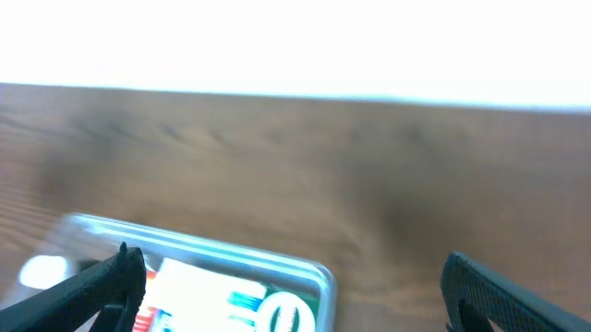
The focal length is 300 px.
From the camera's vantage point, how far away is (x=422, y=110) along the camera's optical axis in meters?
0.51

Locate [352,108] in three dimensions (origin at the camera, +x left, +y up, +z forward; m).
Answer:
(-0.104, 0.099, 0.523)

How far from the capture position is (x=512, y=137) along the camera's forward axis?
1.510 feet

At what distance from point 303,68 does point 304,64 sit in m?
0.01

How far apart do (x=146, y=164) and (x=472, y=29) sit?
534 millimetres

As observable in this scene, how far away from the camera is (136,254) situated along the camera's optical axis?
90mm

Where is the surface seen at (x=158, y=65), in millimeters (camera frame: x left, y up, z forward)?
(252, 185, 558)

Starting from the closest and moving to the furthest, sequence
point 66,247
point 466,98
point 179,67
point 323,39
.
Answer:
point 66,247, point 323,39, point 466,98, point 179,67

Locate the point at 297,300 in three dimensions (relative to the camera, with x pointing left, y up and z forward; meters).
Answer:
(-0.005, -0.143, 0.315)

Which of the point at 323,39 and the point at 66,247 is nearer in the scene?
the point at 66,247

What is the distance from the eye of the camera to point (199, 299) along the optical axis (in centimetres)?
32.7

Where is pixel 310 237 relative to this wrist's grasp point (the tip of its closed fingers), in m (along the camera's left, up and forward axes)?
(-0.025, -0.064, 0.312)

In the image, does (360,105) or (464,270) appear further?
(360,105)

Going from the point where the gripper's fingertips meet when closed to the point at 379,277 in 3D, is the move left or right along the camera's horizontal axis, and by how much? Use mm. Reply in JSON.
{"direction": "right", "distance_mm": 108}

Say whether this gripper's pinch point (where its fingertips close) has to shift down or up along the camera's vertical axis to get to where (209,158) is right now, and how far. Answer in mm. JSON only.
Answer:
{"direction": "up", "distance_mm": 46}

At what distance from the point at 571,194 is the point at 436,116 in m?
0.21

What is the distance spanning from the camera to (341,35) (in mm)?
445

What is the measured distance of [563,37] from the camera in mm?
397

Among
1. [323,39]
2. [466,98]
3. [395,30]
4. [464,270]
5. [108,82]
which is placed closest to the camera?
[464,270]

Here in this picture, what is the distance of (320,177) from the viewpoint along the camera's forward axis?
45.6 centimetres

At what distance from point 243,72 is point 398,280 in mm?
416

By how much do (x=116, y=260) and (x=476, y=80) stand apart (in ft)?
1.78

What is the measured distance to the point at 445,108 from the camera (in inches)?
19.81

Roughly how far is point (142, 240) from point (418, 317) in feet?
1.10

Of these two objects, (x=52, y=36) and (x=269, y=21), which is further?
(x=52, y=36)

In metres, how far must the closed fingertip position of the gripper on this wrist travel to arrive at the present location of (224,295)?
0.27

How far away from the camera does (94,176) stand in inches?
19.58
